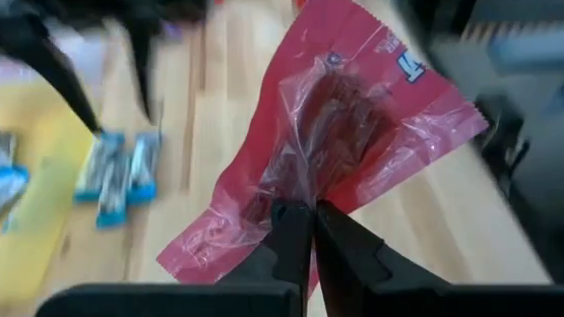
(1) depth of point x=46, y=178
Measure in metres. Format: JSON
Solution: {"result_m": 0.39}
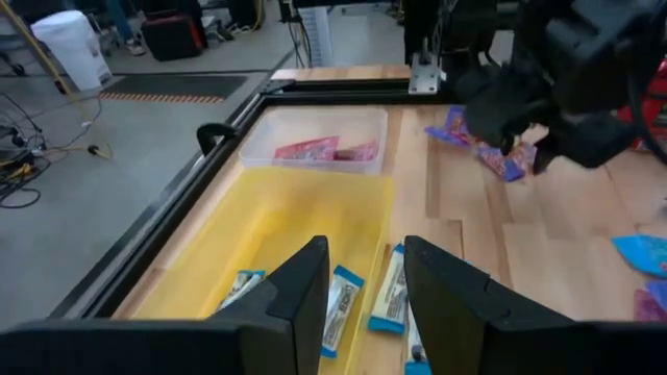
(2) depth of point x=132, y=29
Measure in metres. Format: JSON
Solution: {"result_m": 3.87}
